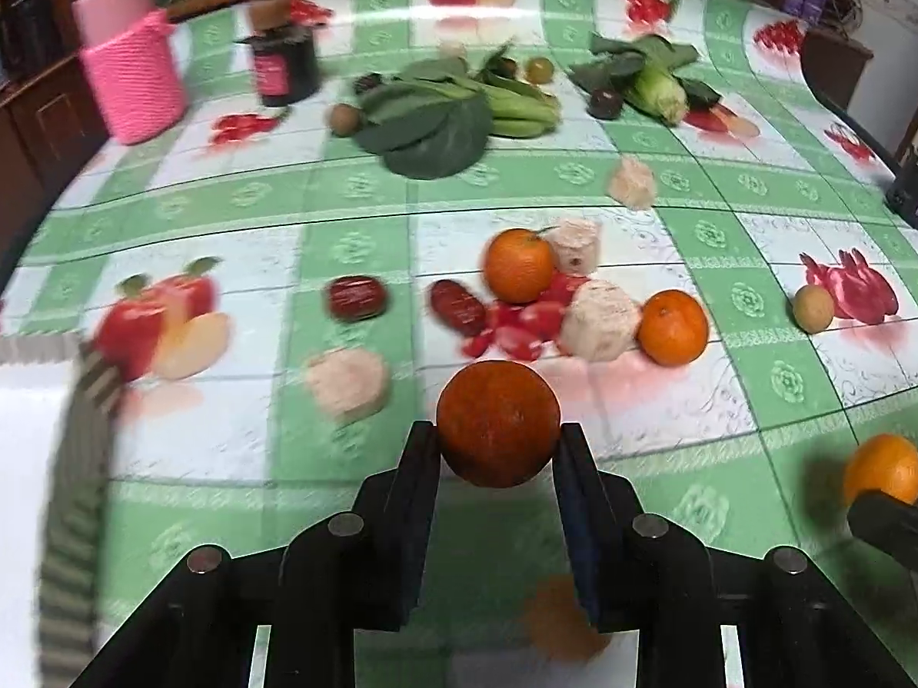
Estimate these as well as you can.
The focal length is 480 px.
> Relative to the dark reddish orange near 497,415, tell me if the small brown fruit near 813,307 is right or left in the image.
right
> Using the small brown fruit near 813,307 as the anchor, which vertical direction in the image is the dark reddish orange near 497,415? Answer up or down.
down
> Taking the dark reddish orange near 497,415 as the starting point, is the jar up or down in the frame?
up
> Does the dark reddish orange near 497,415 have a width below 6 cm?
yes
